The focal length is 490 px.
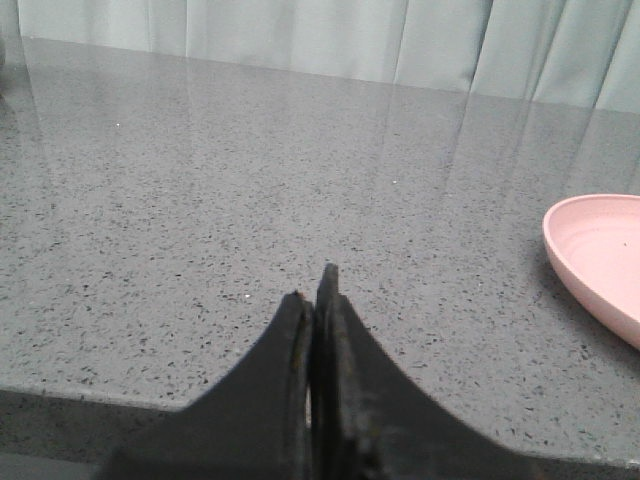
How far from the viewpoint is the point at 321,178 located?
0.388 meters

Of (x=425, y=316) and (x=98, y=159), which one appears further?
(x=98, y=159)

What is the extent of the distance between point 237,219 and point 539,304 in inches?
7.17

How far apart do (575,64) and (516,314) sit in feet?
2.042

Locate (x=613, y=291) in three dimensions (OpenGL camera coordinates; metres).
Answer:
(0.161, -0.040, -0.272)

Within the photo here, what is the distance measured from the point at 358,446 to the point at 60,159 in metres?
0.372

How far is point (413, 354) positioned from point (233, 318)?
83mm

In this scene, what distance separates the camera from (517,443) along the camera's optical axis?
181mm

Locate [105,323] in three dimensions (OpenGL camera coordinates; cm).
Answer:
(-9.4, -4.6, -21.5)

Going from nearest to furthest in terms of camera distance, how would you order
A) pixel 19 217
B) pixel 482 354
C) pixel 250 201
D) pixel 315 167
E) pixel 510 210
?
pixel 482 354 → pixel 19 217 → pixel 250 201 → pixel 510 210 → pixel 315 167

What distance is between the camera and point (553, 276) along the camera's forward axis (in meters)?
0.288

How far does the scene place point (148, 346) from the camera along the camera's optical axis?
0.205 metres

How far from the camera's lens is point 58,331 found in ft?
0.680

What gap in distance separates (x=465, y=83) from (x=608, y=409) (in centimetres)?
62.6

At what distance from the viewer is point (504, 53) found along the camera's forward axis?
72.5cm

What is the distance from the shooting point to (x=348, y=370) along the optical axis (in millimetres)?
82

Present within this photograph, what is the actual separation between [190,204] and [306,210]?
0.077m

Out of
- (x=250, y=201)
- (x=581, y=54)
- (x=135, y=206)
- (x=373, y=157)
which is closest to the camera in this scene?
(x=135, y=206)

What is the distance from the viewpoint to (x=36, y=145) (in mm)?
387

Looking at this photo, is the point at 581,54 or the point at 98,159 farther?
the point at 581,54

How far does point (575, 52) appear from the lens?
0.726m

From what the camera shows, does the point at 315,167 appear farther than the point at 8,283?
Yes

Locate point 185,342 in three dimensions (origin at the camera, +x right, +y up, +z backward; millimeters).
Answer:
(-57, -53, -209)
